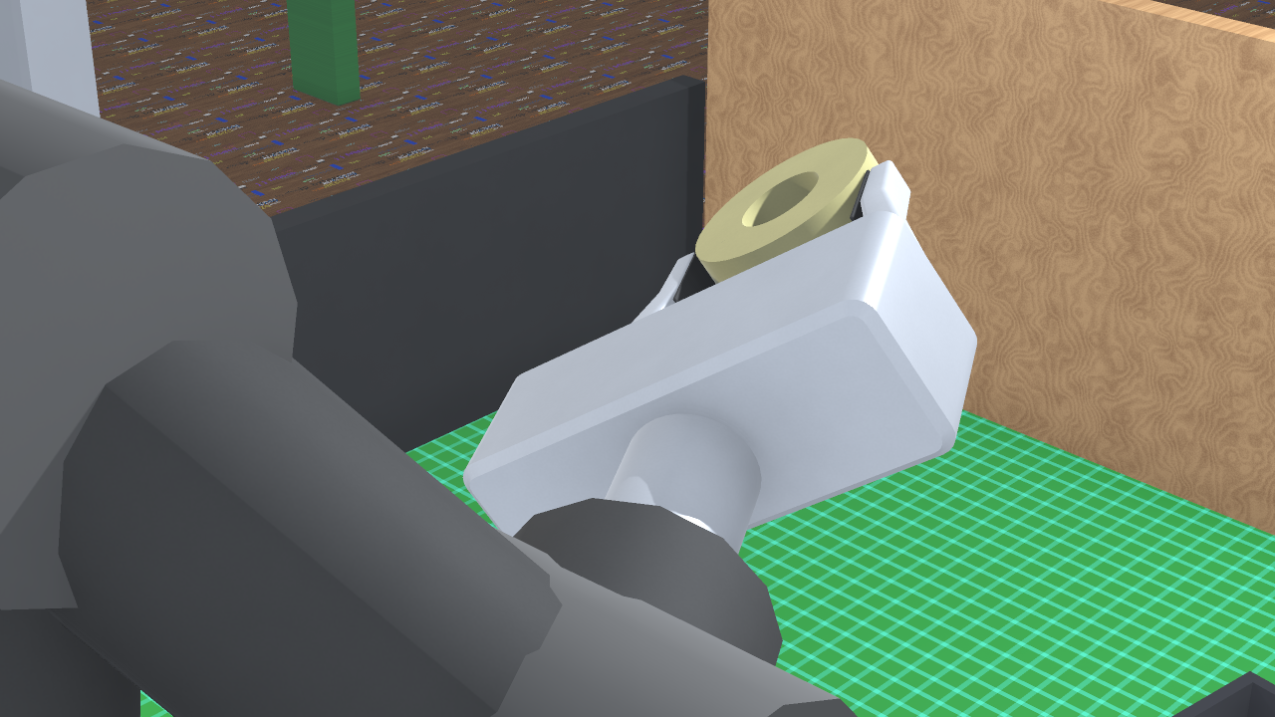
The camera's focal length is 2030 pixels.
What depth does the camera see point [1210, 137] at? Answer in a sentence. Along the camera's viewing axis, point [1210, 137] is 107.3 cm out.
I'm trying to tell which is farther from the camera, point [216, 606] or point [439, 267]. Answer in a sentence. Given point [216, 606] and point [439, 267], the farther one from the lens is point [439, 267].
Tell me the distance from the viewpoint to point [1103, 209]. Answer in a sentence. Point [1103, 209] appears at a camera distance of 113.6 cm.
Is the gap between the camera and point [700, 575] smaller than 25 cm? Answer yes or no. No.
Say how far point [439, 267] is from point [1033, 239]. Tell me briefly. Straight-line distance, point [439, 267] to point [1033, 239]: 35.2 cm.
